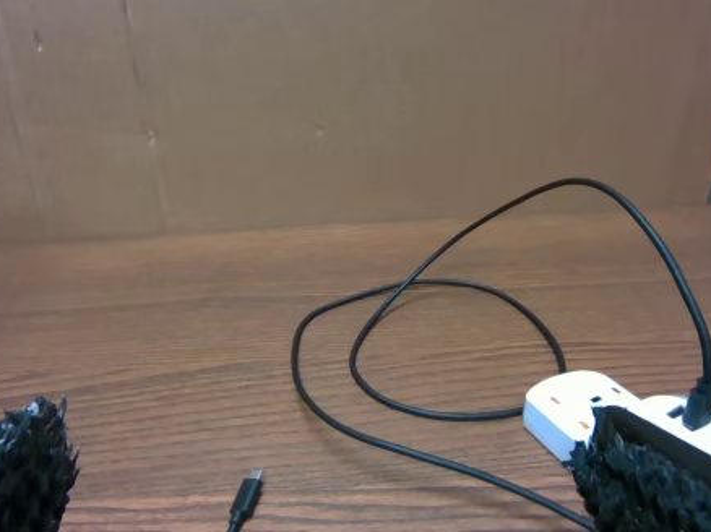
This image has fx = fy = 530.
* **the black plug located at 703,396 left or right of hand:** Right
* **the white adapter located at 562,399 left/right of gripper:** Right
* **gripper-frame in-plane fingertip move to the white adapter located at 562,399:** 0.14 meters right, then 0.16 meters down
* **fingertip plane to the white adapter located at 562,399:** 0.18 meters
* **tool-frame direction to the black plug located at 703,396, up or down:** Down
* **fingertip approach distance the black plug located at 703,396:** 0.13 meters
